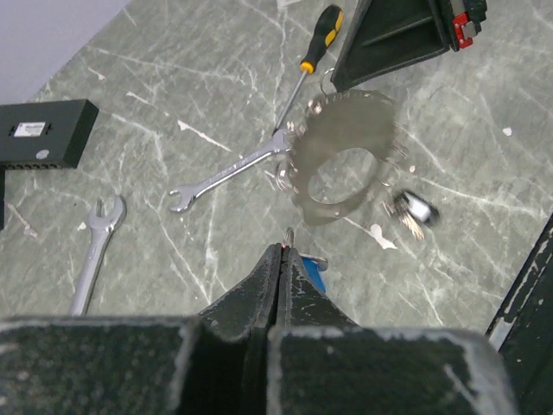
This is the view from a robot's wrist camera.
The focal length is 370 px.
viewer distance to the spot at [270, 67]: 0.503 metres
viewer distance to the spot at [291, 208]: 0.406 metres
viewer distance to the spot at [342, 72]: 0.265 metres
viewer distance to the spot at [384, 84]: 0.441 metres
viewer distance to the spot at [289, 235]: 0.387 metres
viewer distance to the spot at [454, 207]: 0.359 metres
